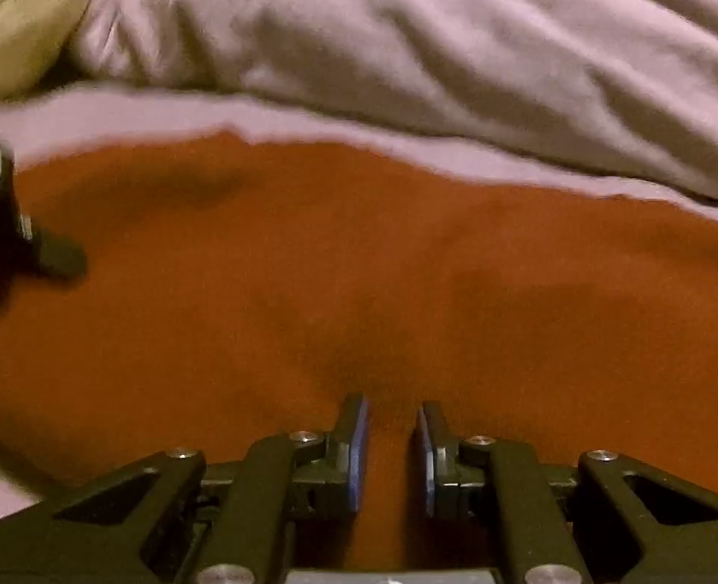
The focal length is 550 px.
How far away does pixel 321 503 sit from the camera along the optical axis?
9.4 cm

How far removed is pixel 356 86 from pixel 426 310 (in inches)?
10.91

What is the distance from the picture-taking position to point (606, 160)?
0.33 meters

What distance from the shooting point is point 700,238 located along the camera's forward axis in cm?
22.7

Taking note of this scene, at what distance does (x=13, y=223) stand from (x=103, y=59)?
1.268 ft

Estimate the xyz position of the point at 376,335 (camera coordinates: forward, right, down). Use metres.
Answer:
(0.161, 0.005, 0.013)

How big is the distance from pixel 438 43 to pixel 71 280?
0.938 feet

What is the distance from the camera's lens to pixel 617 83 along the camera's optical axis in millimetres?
316

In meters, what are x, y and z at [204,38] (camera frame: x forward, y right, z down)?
(0.441, -0.138, -0.222)

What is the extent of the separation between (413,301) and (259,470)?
0.305ft

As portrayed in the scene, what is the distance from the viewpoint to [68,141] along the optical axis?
0.39m

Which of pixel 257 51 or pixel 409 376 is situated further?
pixel 257 51

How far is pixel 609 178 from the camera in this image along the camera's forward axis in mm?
330

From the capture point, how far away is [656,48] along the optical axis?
12.54 inches

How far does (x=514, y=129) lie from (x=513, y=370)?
0.810ft

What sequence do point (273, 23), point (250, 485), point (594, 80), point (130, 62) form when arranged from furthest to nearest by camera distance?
point (130, 62) → point (273, 23) → point (594, 80) → point (250, 485)

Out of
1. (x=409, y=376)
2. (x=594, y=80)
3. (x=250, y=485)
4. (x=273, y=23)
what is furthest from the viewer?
(x=273, y=23)

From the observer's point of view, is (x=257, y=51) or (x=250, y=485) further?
(x=257, y=51)

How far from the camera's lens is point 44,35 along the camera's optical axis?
447mm

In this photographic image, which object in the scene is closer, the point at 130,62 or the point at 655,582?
the point at 655,582

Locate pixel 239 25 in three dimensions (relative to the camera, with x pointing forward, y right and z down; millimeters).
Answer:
(427, -104, -225)

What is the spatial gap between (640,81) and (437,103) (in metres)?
0.14

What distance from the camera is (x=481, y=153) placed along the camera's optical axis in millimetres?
357
